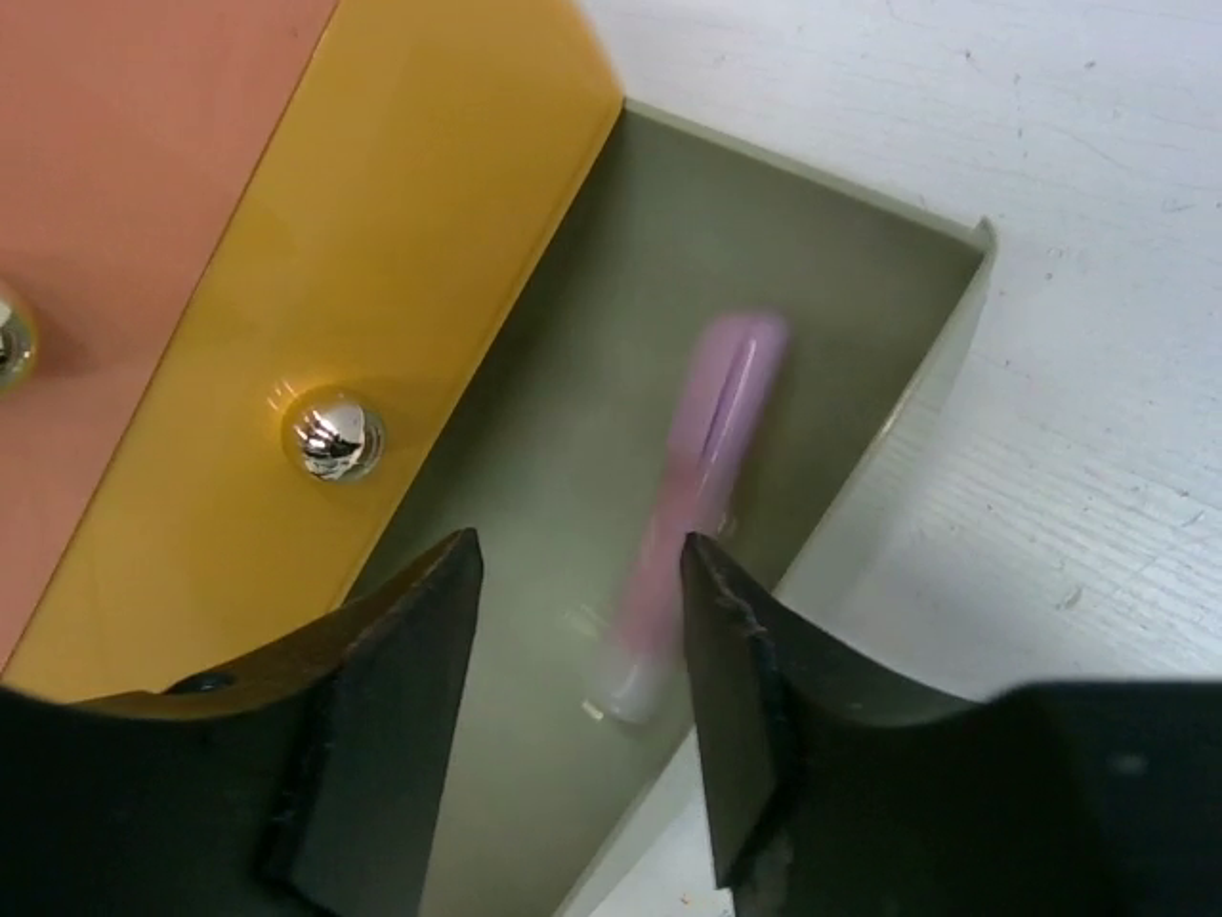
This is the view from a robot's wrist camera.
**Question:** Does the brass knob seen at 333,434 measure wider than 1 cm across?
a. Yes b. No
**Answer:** a

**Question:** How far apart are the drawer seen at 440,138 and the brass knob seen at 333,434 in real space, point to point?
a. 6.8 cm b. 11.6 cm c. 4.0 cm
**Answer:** a

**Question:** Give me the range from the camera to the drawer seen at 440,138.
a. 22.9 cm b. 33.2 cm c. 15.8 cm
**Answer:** c

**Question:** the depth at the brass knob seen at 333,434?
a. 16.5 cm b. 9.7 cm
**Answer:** a

